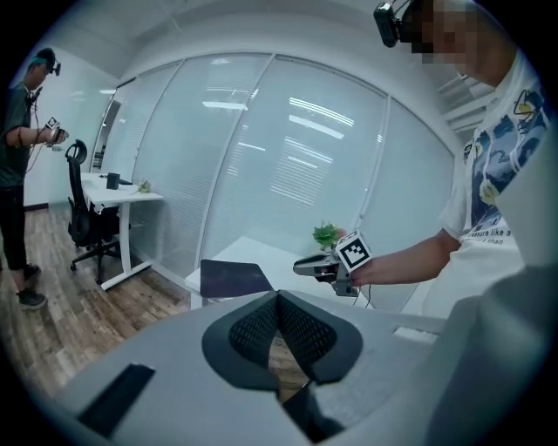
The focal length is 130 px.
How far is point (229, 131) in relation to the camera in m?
0.872

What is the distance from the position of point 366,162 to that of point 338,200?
0.395 m

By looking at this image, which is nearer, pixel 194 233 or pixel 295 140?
pixel 295 140

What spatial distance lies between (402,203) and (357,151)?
600mm

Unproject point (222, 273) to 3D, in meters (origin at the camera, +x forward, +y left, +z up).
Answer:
(0.481, 0.227, -0.202)

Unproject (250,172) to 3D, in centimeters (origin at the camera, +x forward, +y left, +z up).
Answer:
(93.2, 21.7, 36.9)

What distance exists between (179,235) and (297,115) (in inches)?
56.13

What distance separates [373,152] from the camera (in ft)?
2.803

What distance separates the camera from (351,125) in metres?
0.833

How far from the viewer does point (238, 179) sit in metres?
0.943

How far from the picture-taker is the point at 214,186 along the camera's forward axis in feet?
3.102

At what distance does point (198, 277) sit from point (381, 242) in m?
1.261

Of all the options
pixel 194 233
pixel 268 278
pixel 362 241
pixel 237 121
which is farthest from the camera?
pixel 194 233

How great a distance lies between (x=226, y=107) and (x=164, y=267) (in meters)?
1.664

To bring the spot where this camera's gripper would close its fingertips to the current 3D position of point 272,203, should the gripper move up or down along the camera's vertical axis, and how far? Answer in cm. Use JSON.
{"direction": "up", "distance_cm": 19.4}

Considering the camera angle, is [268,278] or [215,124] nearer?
[268,278]

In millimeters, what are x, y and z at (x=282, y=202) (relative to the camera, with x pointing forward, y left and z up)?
(957, -22, 146)

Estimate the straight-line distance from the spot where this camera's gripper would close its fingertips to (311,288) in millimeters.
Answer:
569

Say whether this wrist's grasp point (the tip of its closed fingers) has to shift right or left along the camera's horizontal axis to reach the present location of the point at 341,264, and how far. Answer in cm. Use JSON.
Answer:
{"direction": "right", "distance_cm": 13.0}

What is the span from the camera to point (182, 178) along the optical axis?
37.12 inches

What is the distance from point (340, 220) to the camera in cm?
95.2

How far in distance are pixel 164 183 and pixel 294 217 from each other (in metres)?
1.209

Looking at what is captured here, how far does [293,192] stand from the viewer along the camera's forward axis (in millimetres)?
941

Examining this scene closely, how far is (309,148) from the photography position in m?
0.884

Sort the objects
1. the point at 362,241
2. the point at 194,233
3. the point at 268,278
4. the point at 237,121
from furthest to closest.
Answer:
1. the point at 194,233
2. the point at 237,121
3. the point at 268,278
4. the point at 362,241

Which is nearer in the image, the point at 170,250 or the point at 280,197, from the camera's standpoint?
the point at 280,197

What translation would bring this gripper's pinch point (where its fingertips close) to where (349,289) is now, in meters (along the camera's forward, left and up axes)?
(0.178, -0.166, -0.116)
